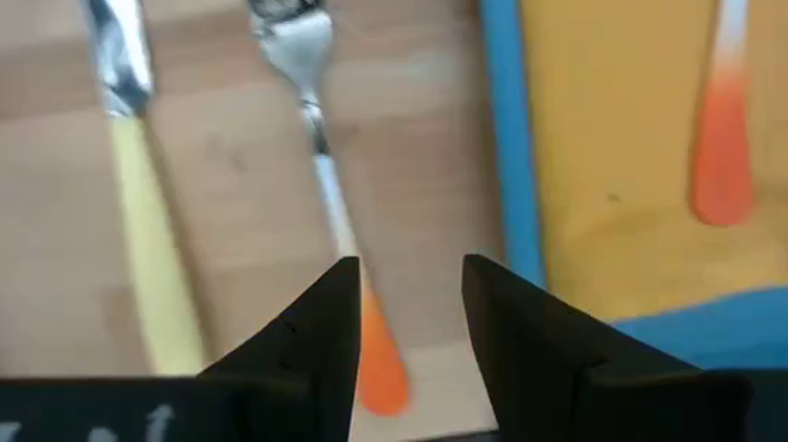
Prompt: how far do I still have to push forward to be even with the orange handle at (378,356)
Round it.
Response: 6 centimetres.

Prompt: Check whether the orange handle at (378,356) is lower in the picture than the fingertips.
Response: Yes.

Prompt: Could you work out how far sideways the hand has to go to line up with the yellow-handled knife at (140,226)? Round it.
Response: Left 10 centimetres.

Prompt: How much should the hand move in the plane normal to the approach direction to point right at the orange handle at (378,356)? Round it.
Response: Left 1 centimetre; down 7 centimetres.

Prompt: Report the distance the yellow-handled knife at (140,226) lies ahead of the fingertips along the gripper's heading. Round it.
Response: 6 centimetres.

